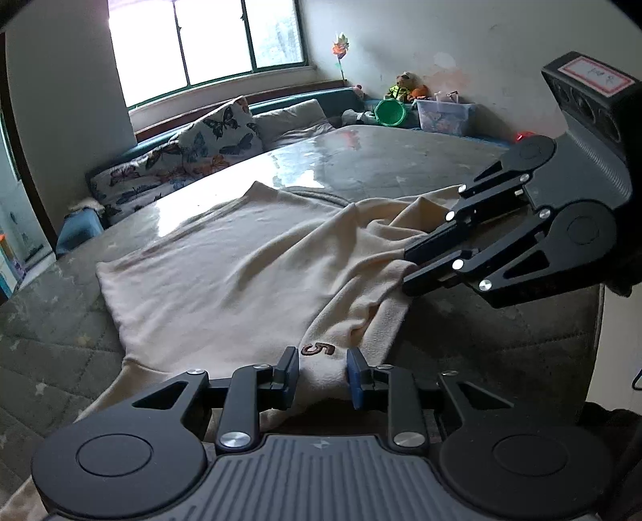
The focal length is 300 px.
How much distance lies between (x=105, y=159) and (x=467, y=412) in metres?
2.21

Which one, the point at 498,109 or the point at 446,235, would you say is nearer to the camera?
the point at 446,235

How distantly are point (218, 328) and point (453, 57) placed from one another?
8.355 feet

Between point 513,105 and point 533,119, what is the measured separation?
180 mm

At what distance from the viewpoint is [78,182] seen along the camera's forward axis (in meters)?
1.38

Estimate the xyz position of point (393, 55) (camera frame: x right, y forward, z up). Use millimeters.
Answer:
(624, 2032, 2024)

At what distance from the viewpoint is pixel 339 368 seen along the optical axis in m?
0.15

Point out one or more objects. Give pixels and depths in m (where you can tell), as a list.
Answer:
- green bowl (390, 112): 2.122 m
- cream garment (225, 257): 0.318 m
- clear box (443, 114)
- butterfly-print cushion (193, 148): 1.623 m
- glass-topped table (361, 160)

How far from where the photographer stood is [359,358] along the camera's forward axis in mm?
129

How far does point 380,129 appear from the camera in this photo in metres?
0.75

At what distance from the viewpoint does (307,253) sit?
0.934 ft

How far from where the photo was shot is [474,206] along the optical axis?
7.20 inches

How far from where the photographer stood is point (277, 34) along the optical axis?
2.39 metres

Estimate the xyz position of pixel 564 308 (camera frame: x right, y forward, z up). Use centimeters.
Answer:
(20.4, 19.1, -2.1)

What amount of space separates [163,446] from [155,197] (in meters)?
1.75

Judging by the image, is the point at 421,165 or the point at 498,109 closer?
the point at 421,165

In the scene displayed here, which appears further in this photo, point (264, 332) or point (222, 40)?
point (222, 40)

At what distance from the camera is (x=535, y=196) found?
0.14 m
